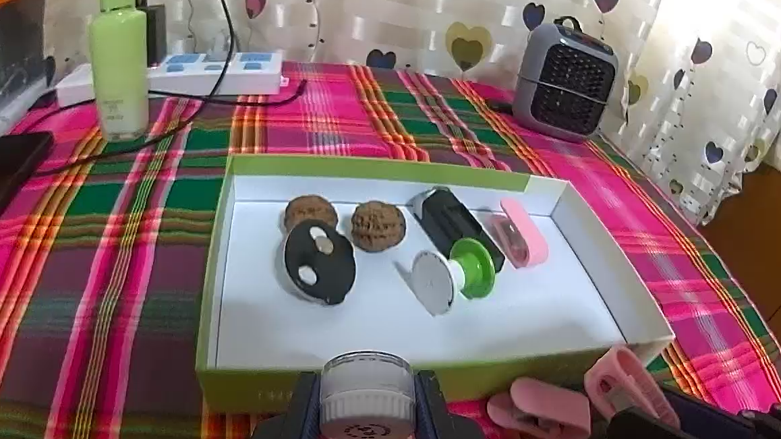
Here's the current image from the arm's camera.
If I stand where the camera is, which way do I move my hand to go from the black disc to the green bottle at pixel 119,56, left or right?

left

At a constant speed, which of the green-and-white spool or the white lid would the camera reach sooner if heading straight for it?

the white lid

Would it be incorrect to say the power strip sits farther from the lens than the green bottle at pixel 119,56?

no

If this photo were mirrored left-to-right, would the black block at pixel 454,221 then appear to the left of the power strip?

yes

